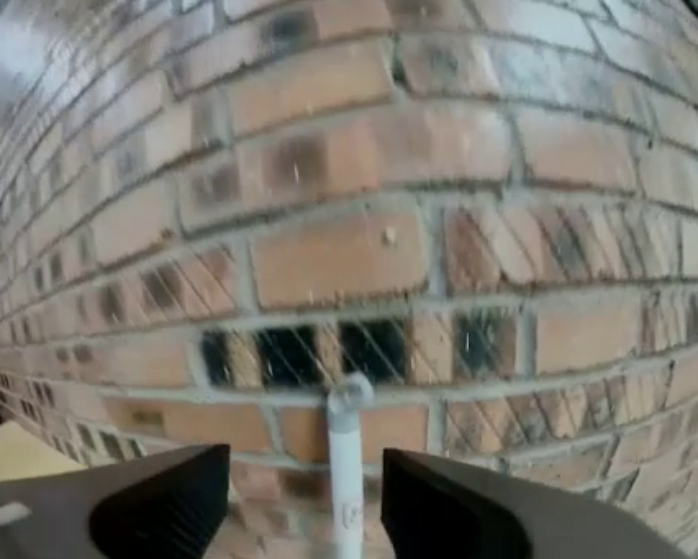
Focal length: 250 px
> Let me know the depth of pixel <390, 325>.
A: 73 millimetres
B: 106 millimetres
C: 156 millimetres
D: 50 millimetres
C: 156 millimetres
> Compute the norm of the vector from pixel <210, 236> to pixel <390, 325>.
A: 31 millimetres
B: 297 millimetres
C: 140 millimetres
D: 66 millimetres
C: 140 millimetres
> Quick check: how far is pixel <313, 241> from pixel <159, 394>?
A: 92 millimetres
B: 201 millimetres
B: 201 millimetres
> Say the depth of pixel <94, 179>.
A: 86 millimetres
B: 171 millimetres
B: 171 millimetres
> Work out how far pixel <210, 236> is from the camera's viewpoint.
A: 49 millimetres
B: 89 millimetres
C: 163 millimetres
C: 163 millimetres
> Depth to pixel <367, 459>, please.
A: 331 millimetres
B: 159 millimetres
B: 159 millimetres
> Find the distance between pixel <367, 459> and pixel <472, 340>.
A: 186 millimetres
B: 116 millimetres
B: 116 millimetres
